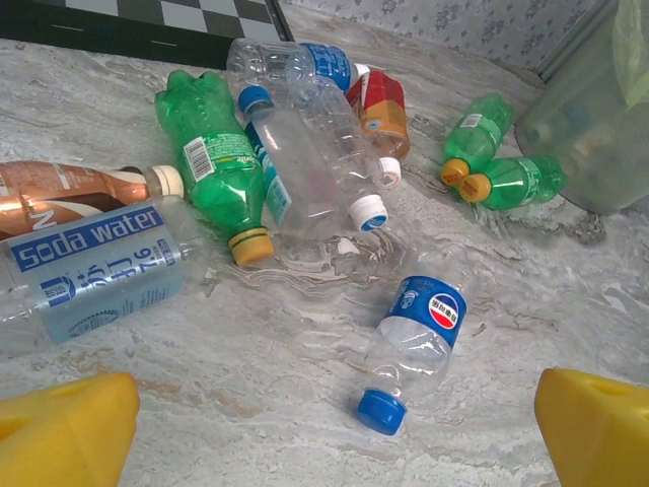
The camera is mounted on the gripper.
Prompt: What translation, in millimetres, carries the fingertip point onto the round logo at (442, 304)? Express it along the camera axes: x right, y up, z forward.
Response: 82, -10, 201

